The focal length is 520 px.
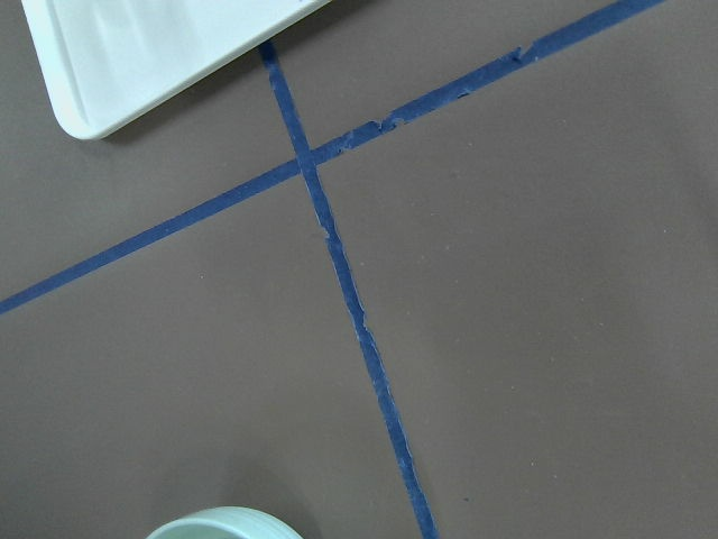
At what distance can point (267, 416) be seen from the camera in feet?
1.10

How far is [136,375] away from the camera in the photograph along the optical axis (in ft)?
1.23

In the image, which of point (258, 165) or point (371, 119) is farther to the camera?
point (258, 165)

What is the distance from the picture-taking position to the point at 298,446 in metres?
0.33

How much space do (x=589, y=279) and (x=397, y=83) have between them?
0.482ft

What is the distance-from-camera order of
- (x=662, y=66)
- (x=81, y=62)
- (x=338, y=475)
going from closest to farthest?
(x=662, y=66)
(x=338, y=475)
(x=81, y=62)

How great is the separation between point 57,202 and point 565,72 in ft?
1.19

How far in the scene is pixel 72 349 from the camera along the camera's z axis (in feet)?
1.30

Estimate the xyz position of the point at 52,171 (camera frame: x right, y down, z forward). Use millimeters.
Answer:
(-234, -73, 393)

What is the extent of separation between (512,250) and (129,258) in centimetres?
26.3

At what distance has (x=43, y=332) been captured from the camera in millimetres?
408

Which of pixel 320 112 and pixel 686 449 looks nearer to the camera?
pixel 686 449

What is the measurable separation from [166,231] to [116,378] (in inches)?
4.70

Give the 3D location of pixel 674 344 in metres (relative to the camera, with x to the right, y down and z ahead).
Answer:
(0.151, 0.037, 0.249)

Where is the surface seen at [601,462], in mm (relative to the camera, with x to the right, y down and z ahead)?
(123, 99, 264)

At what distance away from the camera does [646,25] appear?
0.24 m

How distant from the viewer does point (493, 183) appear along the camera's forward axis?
27.5 cm

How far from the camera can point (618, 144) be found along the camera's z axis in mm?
252

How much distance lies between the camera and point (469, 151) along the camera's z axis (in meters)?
0.28

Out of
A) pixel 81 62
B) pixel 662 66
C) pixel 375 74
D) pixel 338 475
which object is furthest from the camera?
pixel 81 62

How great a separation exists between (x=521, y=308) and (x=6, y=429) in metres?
0.43

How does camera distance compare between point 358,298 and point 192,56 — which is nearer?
point 358,298

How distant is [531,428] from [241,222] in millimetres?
211
